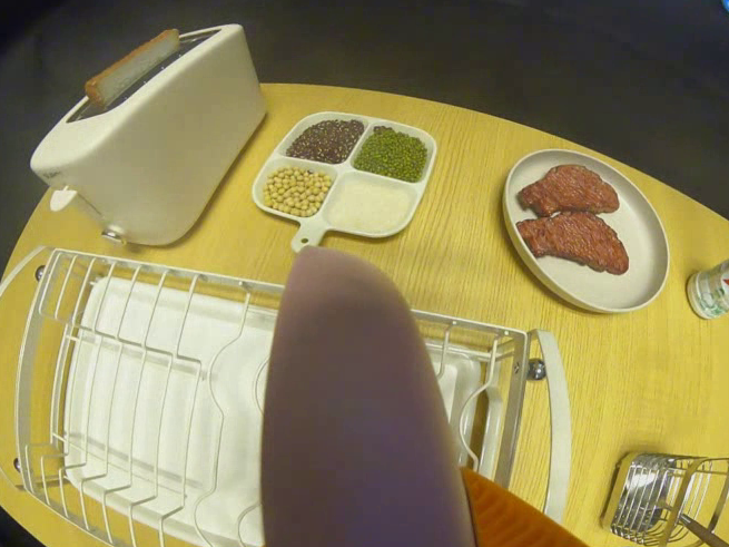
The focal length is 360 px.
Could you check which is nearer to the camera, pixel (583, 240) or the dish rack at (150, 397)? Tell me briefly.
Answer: Pretty sure it's the dish rack at (150, 397).
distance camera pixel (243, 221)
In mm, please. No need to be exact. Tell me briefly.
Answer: 340 millimetres from the camera.
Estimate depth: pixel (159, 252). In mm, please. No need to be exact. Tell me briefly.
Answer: Around 327 millimetres.
